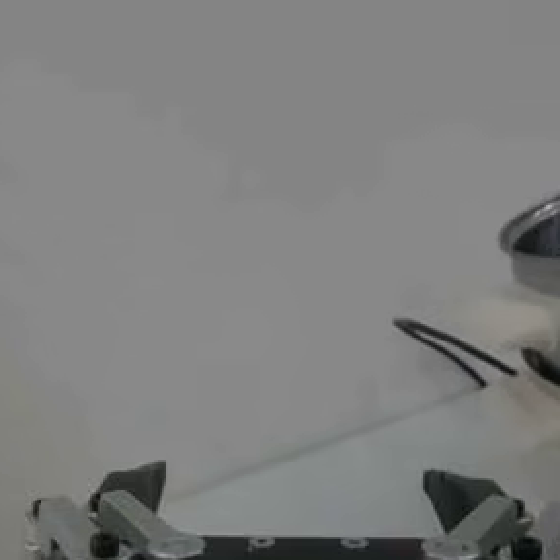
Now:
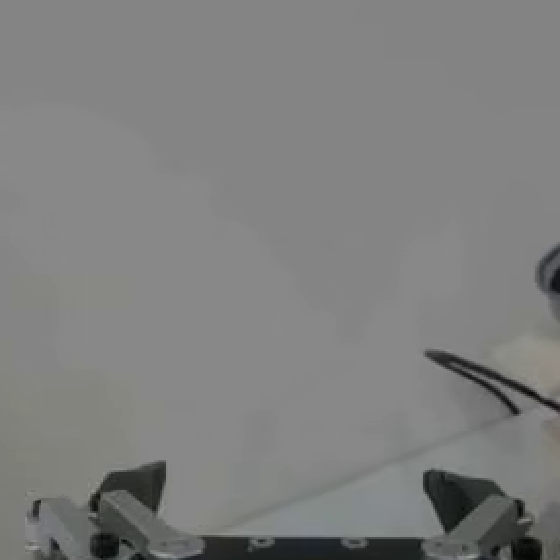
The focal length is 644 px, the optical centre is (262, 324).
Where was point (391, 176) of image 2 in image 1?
[363, 144]
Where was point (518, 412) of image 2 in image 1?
[484, 385]
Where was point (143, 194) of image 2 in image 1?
[111, 153]
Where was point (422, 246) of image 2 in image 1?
[393, 216]
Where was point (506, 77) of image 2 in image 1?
[481, 47]
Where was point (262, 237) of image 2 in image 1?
[232, 201]
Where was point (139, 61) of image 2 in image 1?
[109, 15]
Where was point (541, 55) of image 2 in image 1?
[517, 27]
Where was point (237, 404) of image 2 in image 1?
[203, 371]
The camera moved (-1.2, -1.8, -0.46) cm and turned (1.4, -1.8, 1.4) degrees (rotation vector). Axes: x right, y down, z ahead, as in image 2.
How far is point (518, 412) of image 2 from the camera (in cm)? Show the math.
Match in image 1: (484, 385)
Lens distortion: small
With the camera's turn undone = (484, 385) rotated by (-1.4, 1.8, -1.4) degrees = (509, 396)
Parallax in y = 396 − 412 = -16 px
Pixels from centre = 396 − 324 = 72 px
Depth = (focal length × move down − pixels from centre × move ahead) ÷ parallax = (644 × (-1.8) − 72 × (-0.46)) ÷ (-16) = (-1159.2 − (-33.12)) ÷ (-16) = -1126.08 ÷ (-16) = 70.4 cm
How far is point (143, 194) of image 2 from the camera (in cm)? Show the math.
Match in image 1: (111, 153)
Lens distortion: small
With the camera's turn undone = (111, 153) rotated by (-1.4, 1.8, -1.4) degrees = (129, 174)
Parallax in y = 174 − 194 = -20 px
Pixels from centre = 174 − 324 = -150 px
Depth = (focal length × move down − pixels from centre × move ahead) ÷ parallax = (644 × (-1.8) − (-150) × (-0.46)) ÷ (-20) = (-1159.2 − 69) ÷ (-20) = -1228.2 ÷ (-20) = 61.4 cm
